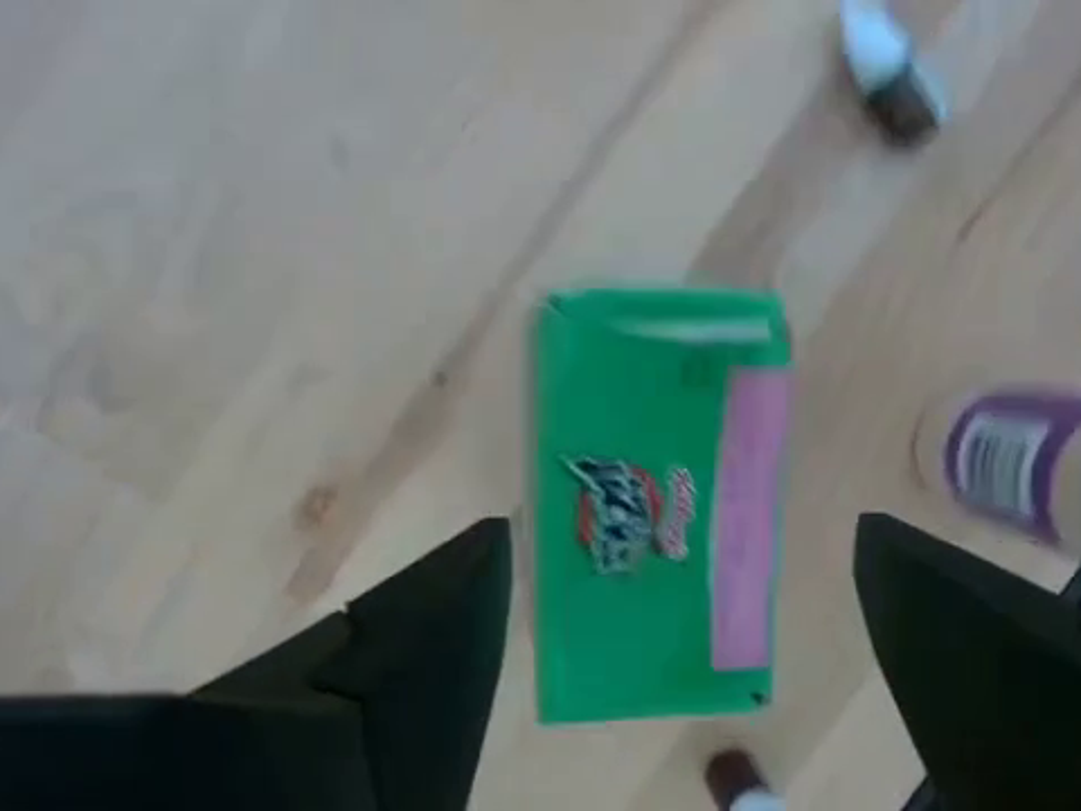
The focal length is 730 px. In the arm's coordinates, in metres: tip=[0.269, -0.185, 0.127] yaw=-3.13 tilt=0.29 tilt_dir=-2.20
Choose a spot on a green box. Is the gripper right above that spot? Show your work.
Green box: pixel (660, 496)
Where the gripper would land: (657, 515)
Error right in the image ≈ 0.000 m
Error up in the image ≈ 0.003 m
Image right, in the arm's axes = (cos(yaw), sin(yaw)) = (cos(-3.13), sin(-3.13)) = (-1.000, -0.012)
Image up, in the arm's axes = (-sin(yaw), cos(yaw)) = (0.012, -1.000)
Move = error right * image right + error up * image up = 0.000 * (-1.000, -0.012) + 0.003 * (0.012, -1.000) = (0.000, -0.003) m
New position = tip + move = (0.269, -0.185) + (0.000, -0.003) = (0.269, -0.188) m
Length of the move = sqrt(0.000^2 + (-0.003)^2) = 0.003 m
Lined up (within 0.02 m)? 0.003 < 0.02, so yes
